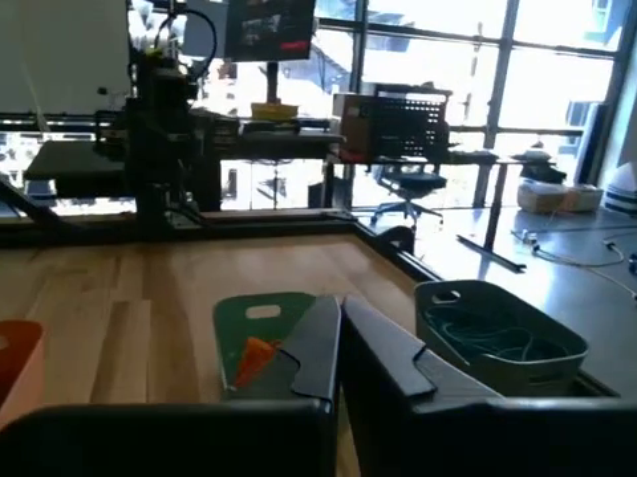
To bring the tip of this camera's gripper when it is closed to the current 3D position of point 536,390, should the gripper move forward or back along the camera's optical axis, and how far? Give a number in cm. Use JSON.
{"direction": "forward", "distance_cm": 24.0}

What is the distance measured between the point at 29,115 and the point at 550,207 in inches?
178.05

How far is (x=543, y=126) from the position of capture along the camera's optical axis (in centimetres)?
442.8

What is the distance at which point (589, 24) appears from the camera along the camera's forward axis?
4.19 metres

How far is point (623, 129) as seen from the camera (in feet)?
14.49

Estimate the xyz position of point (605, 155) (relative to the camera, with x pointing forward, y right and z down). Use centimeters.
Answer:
(461.1, 300.7, -87.1)

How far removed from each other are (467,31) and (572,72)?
1263 mm

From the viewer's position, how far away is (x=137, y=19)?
2901mm

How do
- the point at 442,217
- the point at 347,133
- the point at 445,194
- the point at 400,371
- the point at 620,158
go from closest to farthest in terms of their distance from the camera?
the point at 400,371, the point at 347,133, the point at 442,217, the point at 445,194, the point at 620,158

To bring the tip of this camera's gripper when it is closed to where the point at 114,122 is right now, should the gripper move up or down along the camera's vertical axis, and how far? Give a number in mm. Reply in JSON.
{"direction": "up", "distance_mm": 162}

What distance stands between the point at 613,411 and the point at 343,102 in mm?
2548

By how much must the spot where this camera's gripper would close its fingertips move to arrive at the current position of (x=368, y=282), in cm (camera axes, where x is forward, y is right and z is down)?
(50.3, 6.3, 4.4)

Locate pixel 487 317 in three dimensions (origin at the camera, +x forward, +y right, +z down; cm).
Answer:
(45.3, 17.5, 8.2)

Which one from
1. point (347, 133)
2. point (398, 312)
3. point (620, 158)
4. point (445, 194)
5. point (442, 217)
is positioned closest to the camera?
point (398, 312)

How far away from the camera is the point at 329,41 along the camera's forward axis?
3.58 m

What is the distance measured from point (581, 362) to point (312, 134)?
932 millimetres

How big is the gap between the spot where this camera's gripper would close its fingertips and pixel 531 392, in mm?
308

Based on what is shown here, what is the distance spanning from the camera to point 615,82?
4419 mm

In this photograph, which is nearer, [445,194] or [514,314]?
[514,314]

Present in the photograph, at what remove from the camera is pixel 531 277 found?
2.94m

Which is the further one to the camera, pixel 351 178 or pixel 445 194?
pixel 445 194

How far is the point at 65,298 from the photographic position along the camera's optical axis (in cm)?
50.6

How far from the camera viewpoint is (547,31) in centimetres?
410.2

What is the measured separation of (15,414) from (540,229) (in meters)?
4.34

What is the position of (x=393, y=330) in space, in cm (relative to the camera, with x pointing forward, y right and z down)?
(8.3, 1.4, 1.8)

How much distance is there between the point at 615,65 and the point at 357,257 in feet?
16.39

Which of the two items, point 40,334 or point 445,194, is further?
point 445,194
